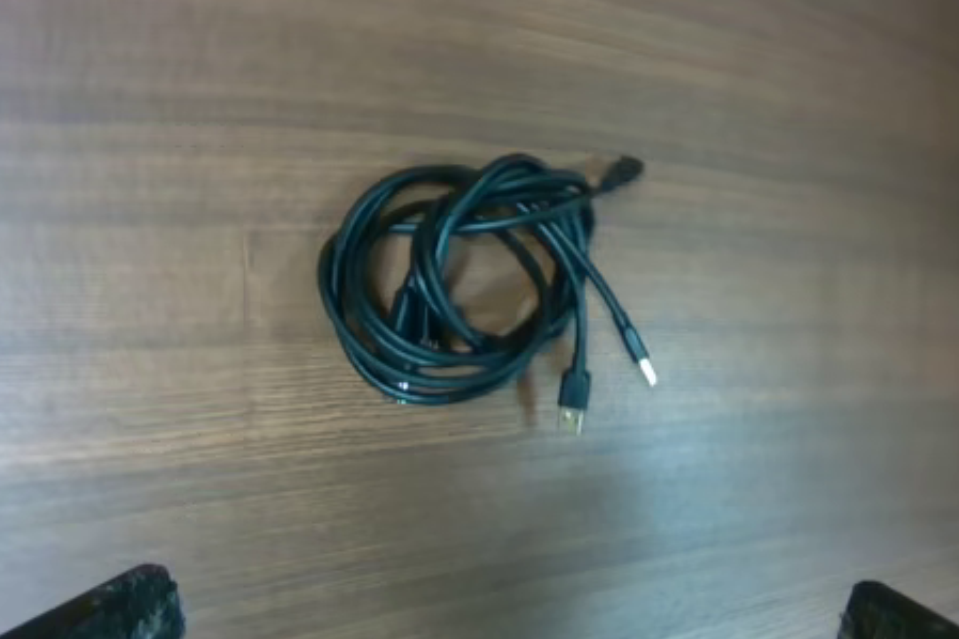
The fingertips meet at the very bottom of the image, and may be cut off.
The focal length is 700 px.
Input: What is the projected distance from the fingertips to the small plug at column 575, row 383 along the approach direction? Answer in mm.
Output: approximately 245 millimetres
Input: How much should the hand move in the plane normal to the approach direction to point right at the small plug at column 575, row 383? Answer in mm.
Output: right: 29 millimetres, then down: 94 millimetres
